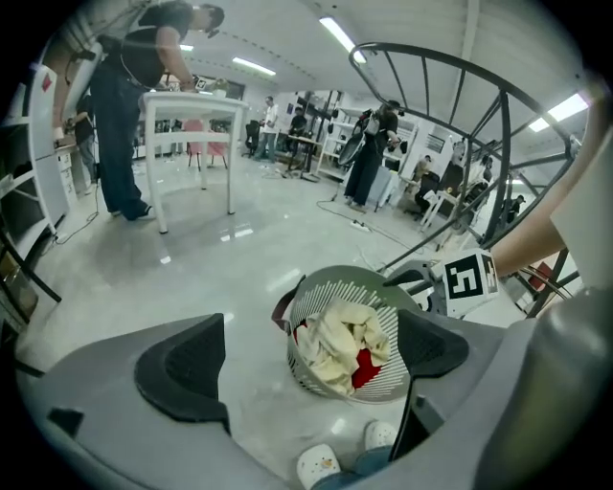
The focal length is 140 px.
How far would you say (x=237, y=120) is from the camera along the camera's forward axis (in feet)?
2.168

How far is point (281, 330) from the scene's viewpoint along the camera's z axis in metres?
0.475

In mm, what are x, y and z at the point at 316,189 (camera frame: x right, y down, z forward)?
(93, -917, 2334)

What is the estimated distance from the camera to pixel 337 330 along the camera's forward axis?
1.181 feet

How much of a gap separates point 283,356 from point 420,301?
886mm

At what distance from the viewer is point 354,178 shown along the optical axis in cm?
196.8

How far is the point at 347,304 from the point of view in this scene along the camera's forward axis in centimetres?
44.3

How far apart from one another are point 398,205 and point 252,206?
3.361 meters

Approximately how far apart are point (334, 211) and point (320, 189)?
0.892 metres

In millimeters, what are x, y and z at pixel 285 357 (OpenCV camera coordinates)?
(-83, 379, 404)

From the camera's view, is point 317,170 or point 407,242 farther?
point 317,170

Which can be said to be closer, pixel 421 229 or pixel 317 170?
pixel 421 229

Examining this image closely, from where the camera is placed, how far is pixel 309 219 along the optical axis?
128.9cm

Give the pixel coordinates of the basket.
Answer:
(330, 286)

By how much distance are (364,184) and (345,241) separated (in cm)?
119.4

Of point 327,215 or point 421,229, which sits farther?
point 421,229

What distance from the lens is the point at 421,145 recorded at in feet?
7.828

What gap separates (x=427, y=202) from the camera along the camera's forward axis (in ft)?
8.684

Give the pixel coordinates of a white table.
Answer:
[192, 105]
